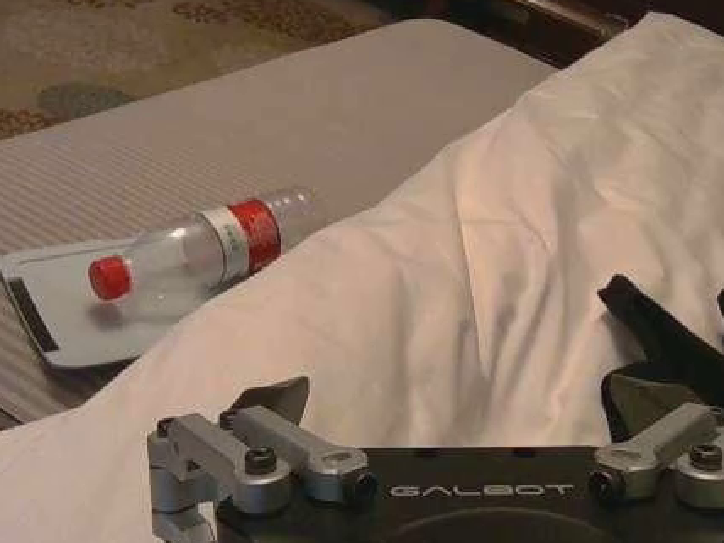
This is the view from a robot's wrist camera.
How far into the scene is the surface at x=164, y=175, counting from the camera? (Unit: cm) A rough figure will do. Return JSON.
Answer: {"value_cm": 73}
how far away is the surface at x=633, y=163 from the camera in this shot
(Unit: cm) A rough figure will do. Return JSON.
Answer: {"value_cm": 61}
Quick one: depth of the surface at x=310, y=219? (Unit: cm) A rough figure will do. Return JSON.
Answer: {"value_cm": 63}
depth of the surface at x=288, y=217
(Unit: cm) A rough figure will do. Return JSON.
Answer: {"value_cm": 61}
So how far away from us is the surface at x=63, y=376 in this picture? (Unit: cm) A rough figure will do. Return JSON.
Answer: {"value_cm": 49}
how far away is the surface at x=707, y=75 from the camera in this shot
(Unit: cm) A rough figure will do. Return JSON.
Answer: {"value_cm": 104}
